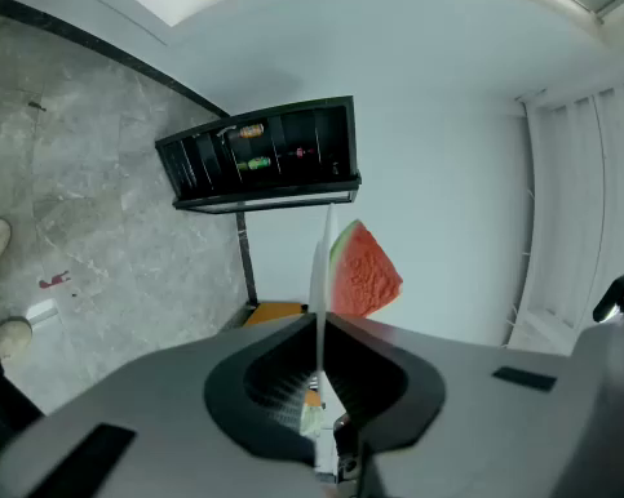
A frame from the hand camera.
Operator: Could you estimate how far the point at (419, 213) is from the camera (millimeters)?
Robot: The camera sees the point at (419, 213) at a depth of 1284 millimeters.
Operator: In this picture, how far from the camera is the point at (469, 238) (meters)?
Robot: Measured from the camera, the point at (469, 238) is 1.255 meters away.
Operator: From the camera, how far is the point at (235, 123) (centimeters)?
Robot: The point at (235, 123) is at a depth of 70.3 centimeters.
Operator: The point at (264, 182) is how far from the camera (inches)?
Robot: The range from the camera to the point at (264, 182) is 36.2 inches.
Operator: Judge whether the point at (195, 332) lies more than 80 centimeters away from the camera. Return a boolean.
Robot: True
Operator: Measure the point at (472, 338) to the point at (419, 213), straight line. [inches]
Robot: Taking depth into account, the point at (472, 338) and the point at (419, 213) are 53.8 inches apart.
